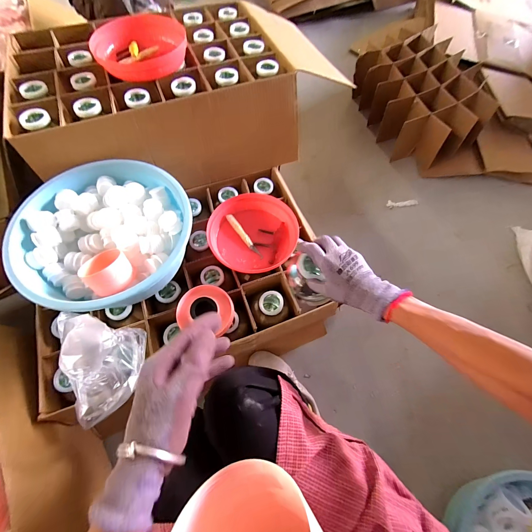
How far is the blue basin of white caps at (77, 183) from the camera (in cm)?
61.0
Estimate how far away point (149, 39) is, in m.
0.681
